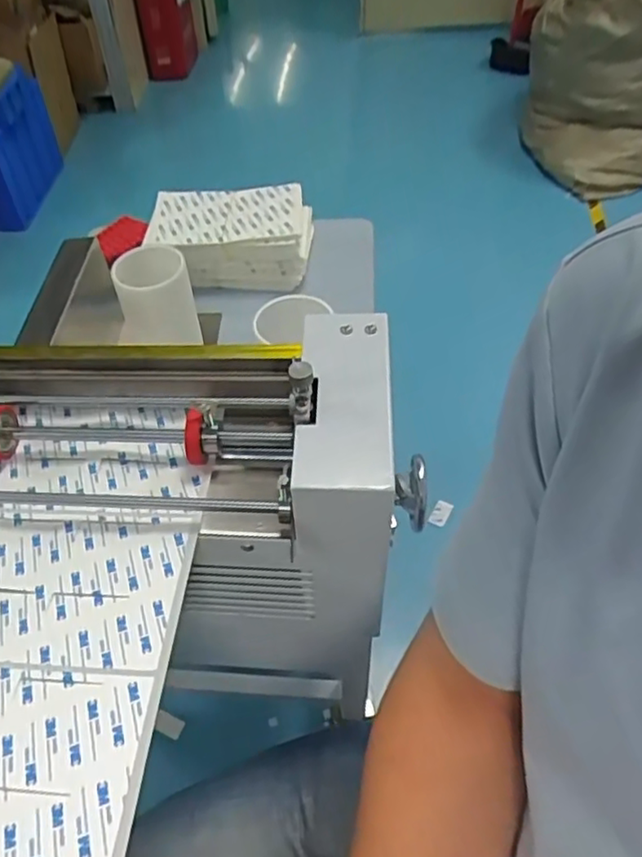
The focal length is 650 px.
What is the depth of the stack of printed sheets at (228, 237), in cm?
99.4
